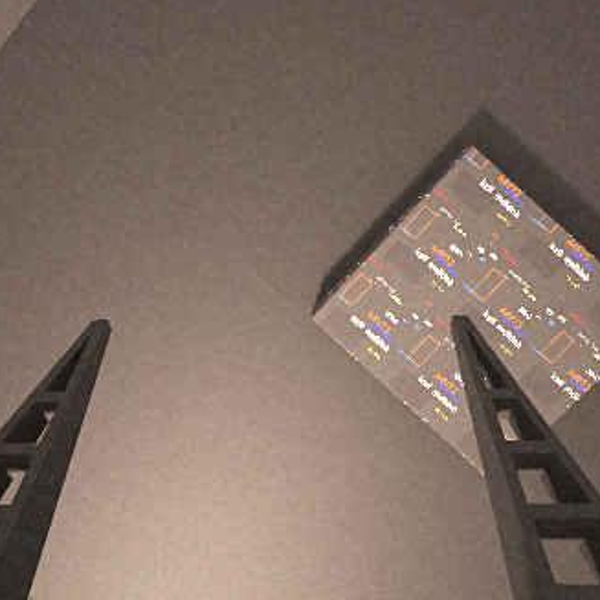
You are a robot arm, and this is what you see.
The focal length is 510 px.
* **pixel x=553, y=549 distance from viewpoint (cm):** 42.8
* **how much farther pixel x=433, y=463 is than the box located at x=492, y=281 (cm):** 5.8
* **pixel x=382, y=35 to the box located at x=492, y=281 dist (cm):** 19.3
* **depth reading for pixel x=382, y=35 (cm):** 34.9
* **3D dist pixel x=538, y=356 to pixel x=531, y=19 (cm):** 24.0
